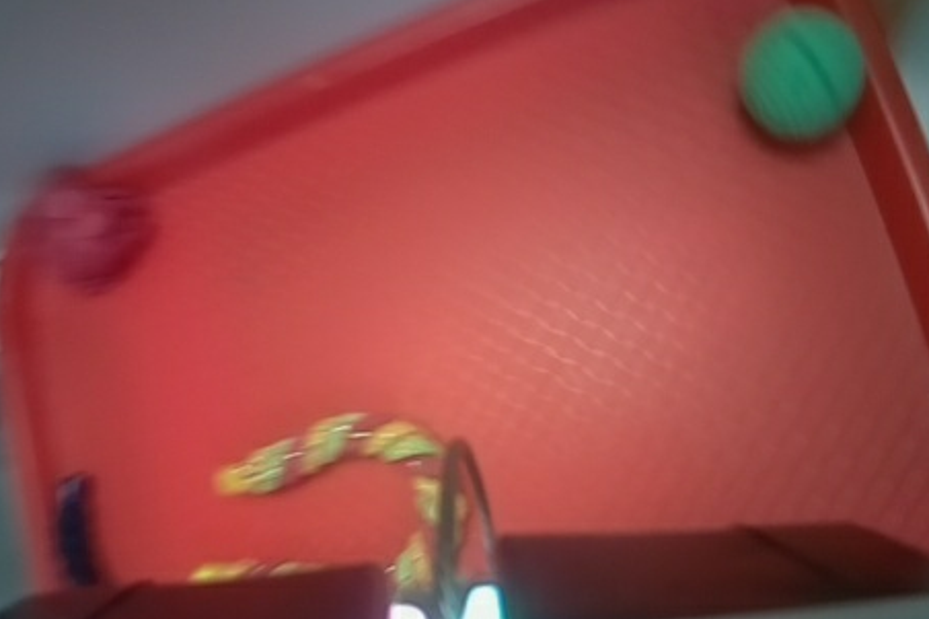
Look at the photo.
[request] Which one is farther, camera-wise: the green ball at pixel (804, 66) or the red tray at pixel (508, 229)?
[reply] the red tray
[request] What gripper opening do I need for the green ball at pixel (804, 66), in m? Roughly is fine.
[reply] approximately 0.04 meters
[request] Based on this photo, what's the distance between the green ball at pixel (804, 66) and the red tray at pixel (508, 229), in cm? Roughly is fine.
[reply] approximately 12 centimeters
